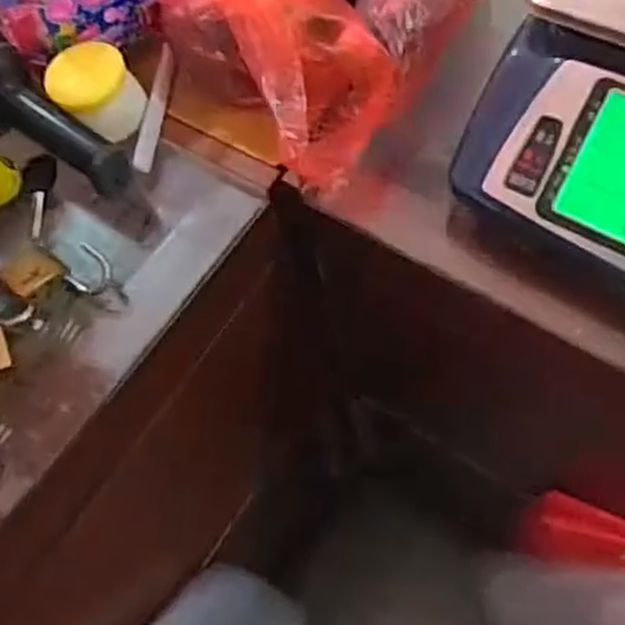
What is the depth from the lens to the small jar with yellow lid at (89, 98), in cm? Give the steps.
Edges: (51, 60), (140, 124)
Physical size across the line of sight ≈ 8.6 cm
Size in pixels = √((140 - 51)² + (124 - 60)²) = 110 px
Focal length ≈ 800 px
Distance from the camera = focal length × physical size / size in pixels = 800 × 8.6 / 110 = 62.5 cm
